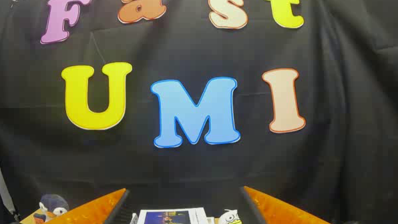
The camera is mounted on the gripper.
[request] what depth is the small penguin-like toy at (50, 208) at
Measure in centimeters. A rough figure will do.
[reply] Depth: 49 centimeters.
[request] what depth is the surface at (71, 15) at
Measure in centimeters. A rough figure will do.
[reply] Depth: 80 centimeters.
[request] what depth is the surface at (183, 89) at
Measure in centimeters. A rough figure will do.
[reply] Depth: 82 centimeters.
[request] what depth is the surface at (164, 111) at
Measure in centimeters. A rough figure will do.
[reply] Depth: 82 centimeters.
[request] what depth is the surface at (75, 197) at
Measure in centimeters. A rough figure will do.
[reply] Depth: 79 centimeters.
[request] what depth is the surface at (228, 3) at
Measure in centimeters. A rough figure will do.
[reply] Depth: 83 centimeters.
